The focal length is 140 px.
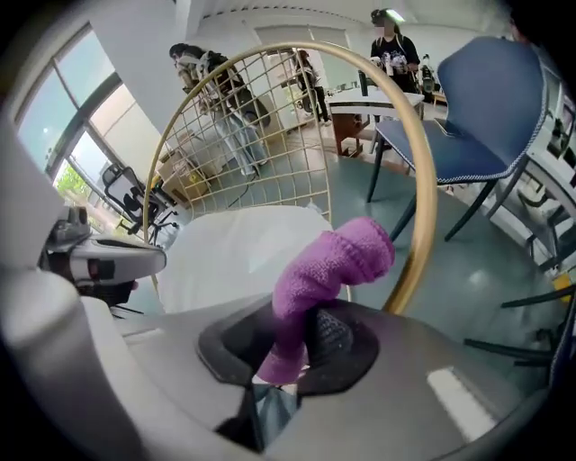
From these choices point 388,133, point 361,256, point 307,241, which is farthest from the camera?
point 388,133

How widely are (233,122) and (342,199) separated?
131.5 centimetres

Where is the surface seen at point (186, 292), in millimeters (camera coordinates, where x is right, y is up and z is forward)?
(-208, -128, 212)

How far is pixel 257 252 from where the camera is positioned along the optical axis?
221 mm

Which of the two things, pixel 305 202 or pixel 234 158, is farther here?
pixel 234 158

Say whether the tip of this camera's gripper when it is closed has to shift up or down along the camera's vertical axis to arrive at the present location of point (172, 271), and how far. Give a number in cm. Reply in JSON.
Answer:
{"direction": "down", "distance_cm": 4.9}

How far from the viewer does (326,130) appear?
2.002 metres

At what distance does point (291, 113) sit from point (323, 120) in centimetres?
70.9

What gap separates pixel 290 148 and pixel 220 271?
1797mm

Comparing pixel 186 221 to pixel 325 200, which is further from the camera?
pixel 186 221

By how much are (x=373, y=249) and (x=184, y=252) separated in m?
0.364

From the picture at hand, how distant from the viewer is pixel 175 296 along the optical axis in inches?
8.07

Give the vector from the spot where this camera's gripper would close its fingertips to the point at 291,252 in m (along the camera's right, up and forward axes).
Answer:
(0.005, 0.017, 0.082)

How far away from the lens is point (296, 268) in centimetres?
7.3

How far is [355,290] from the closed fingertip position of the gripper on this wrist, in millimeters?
487

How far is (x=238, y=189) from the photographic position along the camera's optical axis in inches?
51.72

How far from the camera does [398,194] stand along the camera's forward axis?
2.149 feet

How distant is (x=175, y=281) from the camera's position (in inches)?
8.95

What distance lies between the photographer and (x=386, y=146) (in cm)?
109.8

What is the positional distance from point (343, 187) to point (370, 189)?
218 mm

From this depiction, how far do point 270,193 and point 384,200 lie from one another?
0.815 metres

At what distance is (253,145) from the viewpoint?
1277mm

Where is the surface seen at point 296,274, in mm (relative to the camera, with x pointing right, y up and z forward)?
(2, -26, 71)

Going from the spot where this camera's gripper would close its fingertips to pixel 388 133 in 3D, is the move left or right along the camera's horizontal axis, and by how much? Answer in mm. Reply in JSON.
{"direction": "right", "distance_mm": 327}

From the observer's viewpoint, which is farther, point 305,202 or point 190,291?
point 305,202

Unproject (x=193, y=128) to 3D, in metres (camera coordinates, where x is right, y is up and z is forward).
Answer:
(-1.484, 1.472, 1.484)

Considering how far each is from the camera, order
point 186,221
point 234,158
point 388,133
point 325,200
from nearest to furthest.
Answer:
point 388,133, point 325,200, point 186,221, point 234,158
